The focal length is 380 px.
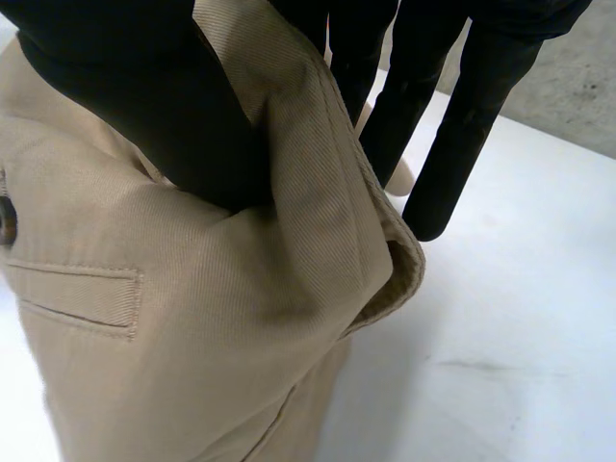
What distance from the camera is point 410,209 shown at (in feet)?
0.45

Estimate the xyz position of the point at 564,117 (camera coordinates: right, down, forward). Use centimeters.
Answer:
(38.0, -16.1, 55.0)

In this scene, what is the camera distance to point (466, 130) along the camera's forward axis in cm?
12.2

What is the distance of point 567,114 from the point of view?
546mm

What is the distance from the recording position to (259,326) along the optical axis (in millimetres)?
90

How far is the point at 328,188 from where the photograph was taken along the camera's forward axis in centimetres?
8.2

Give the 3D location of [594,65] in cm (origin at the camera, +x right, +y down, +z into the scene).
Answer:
(38.9, -21.7, 50.4)

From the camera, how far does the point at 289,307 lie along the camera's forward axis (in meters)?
0.09

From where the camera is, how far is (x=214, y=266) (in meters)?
0.09

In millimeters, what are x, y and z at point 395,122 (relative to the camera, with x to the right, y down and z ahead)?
(33, -38, 138)

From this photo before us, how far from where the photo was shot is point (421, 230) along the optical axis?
5.35 inches

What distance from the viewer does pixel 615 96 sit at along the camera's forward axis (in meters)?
0.50
